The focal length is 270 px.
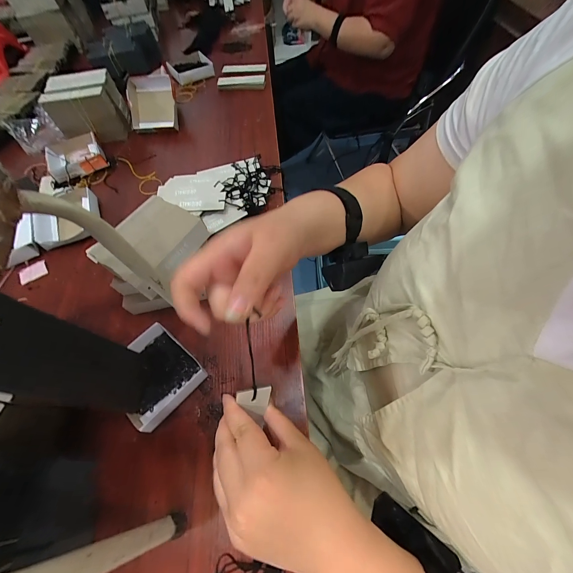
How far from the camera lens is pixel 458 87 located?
3.320ft

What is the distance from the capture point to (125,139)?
2.248 ft

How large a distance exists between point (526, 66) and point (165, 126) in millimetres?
707

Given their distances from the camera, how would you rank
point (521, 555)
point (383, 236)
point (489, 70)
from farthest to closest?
1. point (383, 236)
2. point (489, 70)
3. point (521, 555)

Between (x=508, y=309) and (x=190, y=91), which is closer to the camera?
(x=508, y=309)

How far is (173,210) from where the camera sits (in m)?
0.399

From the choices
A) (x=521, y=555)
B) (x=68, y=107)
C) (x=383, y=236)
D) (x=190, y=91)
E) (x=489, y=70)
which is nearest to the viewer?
(x=521, y=555)

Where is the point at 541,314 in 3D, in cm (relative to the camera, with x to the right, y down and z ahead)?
(13.9, 1.5, 14.8)

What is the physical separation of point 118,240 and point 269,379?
24.4 centimetres

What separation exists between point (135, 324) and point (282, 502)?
35.3 cm

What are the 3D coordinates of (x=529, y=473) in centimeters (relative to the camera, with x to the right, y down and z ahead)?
(12.4, 9.6, 13.9)

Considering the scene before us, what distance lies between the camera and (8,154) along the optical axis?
2.321ft

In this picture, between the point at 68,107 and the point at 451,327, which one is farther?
the point at 68,107

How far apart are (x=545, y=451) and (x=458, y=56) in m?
1.265

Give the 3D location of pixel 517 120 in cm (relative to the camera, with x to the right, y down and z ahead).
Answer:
(14.4, -10.4, 17.0)

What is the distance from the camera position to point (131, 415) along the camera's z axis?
1.138 feet

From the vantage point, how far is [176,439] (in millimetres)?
342

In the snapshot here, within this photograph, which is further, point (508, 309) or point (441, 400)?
point (441, 400)

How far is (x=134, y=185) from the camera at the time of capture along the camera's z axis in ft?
1.920

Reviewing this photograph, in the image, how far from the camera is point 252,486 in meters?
0.175

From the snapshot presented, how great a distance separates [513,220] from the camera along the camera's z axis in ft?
0.535

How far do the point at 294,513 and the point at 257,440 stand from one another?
0.049 meters

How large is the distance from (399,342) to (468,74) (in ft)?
4.064
